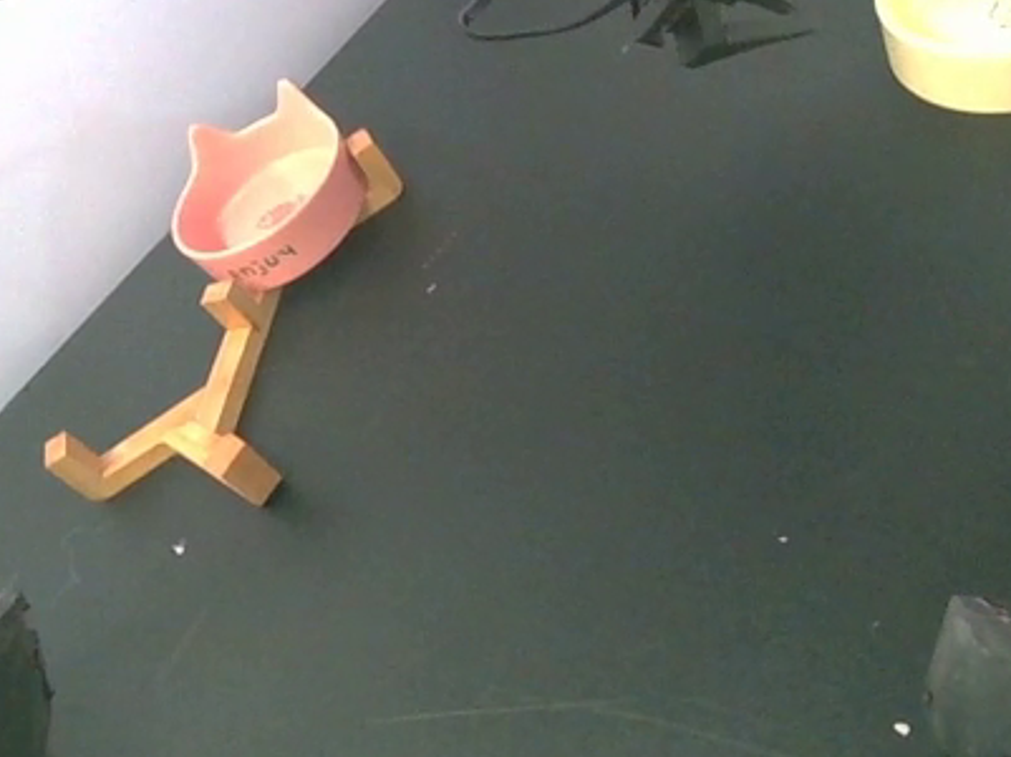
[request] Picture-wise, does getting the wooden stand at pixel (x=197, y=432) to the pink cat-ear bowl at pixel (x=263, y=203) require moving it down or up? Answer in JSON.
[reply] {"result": "up"}
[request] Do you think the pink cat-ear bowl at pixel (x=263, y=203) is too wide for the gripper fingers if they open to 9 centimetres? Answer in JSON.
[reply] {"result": true}
